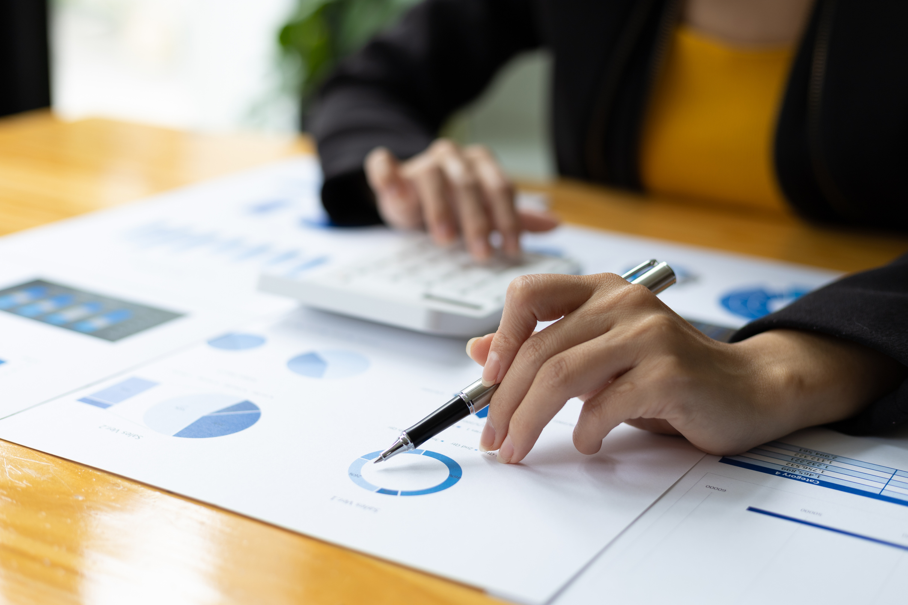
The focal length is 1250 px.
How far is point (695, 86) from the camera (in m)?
0.826
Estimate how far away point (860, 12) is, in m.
0.702
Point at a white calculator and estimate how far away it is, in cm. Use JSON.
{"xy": [417, 286], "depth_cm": 56.4}
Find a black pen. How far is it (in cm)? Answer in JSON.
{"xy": [484, 395], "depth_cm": 44.7}
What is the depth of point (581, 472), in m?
0.431
